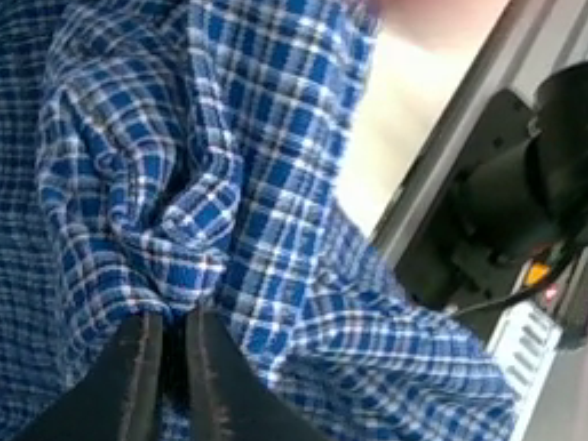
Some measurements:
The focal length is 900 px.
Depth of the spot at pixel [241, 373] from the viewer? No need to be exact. About 11 centimeters
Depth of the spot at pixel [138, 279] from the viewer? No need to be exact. About 15 centimeters
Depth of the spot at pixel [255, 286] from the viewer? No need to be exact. About 15 centimeters
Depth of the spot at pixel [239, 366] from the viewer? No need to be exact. About 11 centimeters
